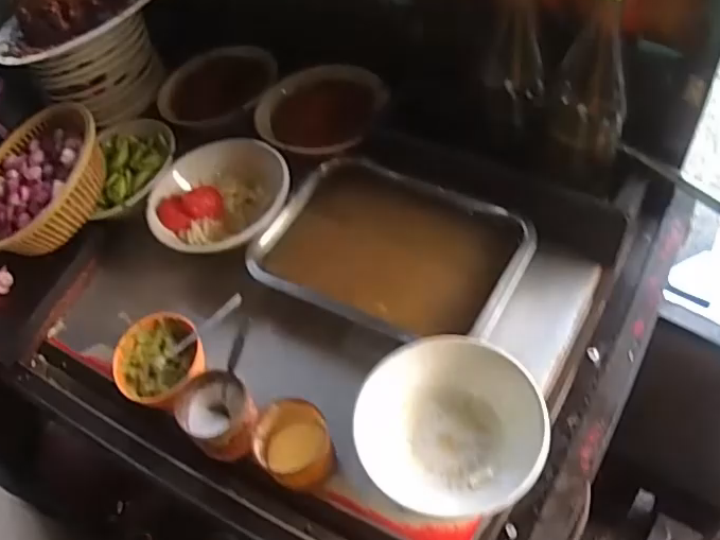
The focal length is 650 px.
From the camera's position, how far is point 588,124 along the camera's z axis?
0.549m

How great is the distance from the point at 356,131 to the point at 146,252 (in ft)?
0.874

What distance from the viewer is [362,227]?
670 mm

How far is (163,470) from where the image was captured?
1.812 feet

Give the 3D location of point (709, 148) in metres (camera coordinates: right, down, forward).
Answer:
(1.112, -0.454, 1.899)

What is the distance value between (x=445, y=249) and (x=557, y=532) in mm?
286

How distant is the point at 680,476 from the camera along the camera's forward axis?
119.7 cm

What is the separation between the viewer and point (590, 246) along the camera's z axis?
0.627 m

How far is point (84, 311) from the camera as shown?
2.294 feet

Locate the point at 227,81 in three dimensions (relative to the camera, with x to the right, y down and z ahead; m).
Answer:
(-0.163, -0.236, 0.770)

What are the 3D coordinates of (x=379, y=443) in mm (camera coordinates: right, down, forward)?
(15, 141, 519)

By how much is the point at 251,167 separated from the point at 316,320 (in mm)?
206

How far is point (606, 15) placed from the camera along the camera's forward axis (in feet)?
1.538

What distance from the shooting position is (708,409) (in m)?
1.140

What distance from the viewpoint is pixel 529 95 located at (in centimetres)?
57.5
